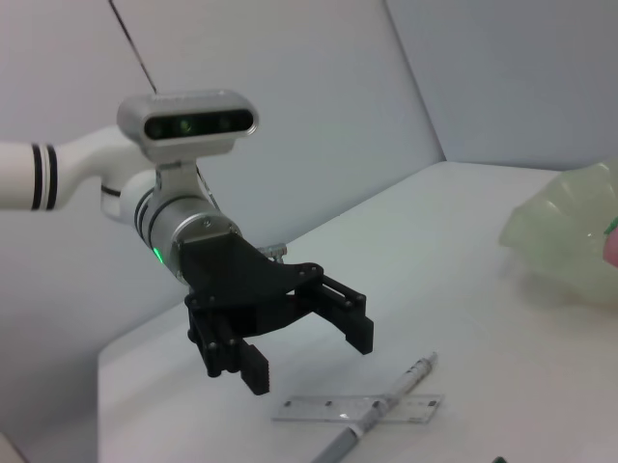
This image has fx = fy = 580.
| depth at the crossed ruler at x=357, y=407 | 450 millimeters |
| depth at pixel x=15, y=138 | 747 millimeters |
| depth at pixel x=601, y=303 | 436 millimeters |
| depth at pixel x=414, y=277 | 610 millimeters |
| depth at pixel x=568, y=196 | 527 millimeters |
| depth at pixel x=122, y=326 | 837 millimeters |
